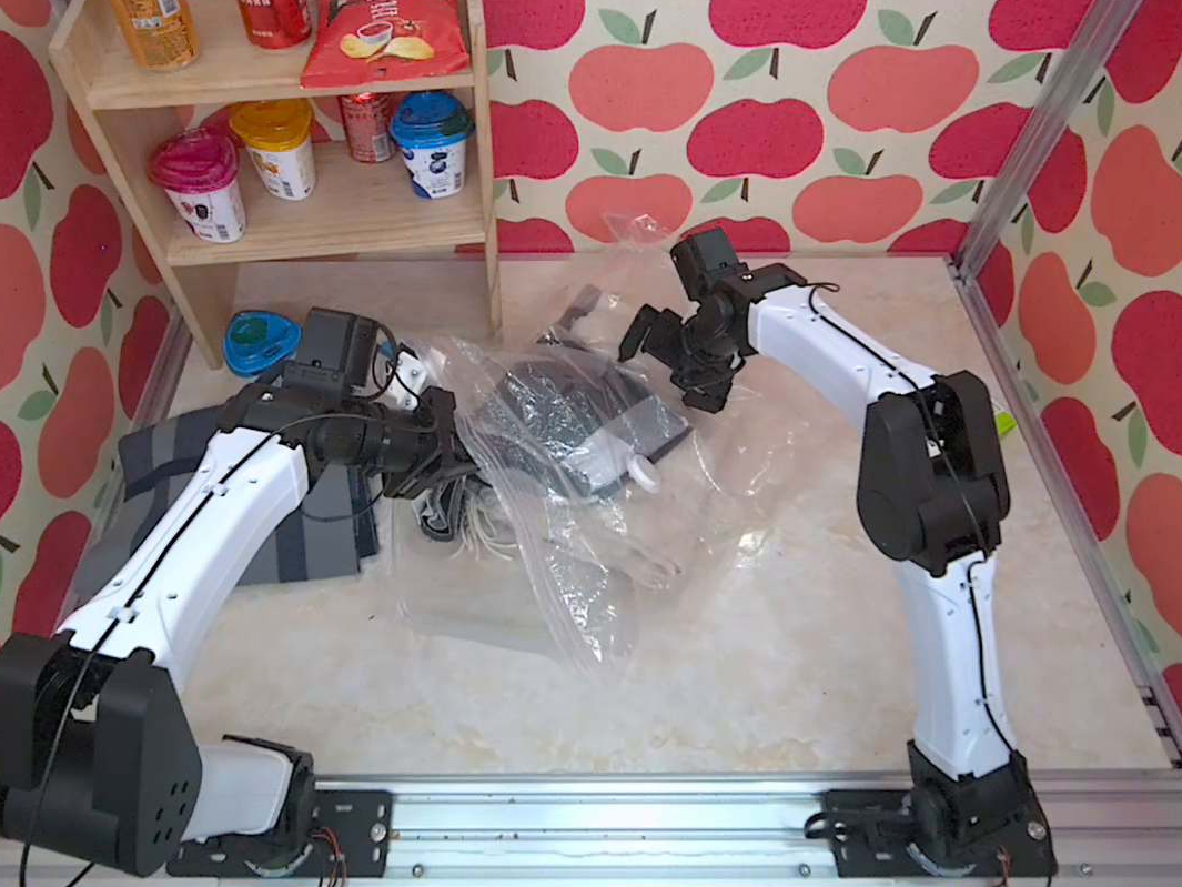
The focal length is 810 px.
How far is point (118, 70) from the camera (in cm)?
80.6
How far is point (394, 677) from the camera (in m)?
0.847
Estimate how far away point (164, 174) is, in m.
0.884
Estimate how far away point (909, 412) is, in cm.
59.2
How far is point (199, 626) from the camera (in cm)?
47.9
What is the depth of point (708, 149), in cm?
113.7
